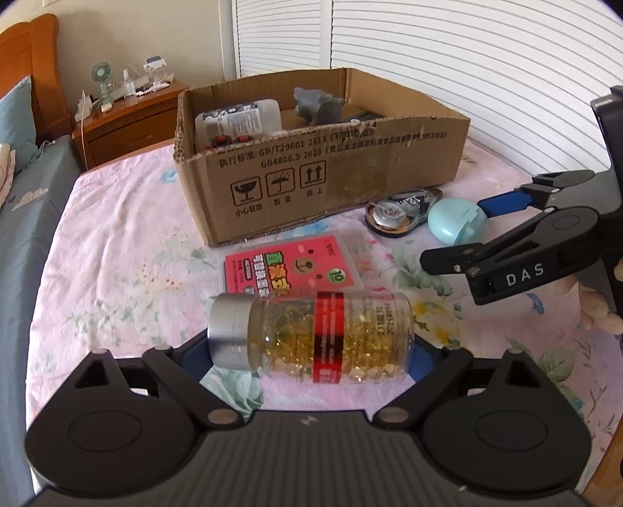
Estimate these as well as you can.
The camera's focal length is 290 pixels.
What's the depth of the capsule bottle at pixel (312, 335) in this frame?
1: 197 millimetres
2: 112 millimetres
2
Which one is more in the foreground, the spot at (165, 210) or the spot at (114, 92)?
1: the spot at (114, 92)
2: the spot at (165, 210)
2
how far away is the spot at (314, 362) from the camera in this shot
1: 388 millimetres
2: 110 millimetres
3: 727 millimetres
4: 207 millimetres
2
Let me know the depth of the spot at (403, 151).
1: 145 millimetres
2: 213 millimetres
2
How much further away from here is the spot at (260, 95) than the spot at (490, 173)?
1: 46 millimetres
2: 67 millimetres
2
